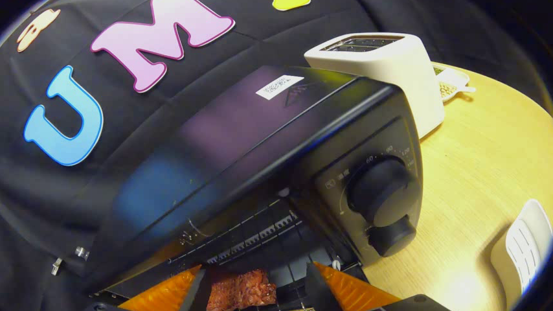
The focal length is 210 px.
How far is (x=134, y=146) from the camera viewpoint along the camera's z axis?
1.746 ft

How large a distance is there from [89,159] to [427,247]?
81.7cm

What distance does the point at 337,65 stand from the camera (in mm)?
275

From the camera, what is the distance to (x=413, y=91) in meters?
0.202

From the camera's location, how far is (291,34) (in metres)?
0.552

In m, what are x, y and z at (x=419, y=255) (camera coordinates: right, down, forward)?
(0.151, 0.108, 0.157)

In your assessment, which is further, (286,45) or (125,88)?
(286,45)

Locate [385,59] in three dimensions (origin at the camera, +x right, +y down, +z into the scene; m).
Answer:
(0.121, -0.123, 0.187)

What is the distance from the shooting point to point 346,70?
10.34 inches

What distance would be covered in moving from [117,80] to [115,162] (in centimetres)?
29.3

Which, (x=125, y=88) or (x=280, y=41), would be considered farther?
(x=280, y=41)

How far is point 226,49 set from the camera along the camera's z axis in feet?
1.698

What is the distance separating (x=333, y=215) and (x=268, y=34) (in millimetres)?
624

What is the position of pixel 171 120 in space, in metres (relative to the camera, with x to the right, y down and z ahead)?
(-0.293, -0.124, 0.548)

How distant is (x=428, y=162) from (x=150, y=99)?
640 mm

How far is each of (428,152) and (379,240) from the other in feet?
0.670

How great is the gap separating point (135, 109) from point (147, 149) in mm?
149

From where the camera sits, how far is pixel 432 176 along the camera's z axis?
0.214 meters

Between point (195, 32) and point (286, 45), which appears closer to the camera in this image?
point (195, 32)

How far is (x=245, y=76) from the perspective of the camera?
563 mm

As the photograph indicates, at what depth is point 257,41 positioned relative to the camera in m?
0.533
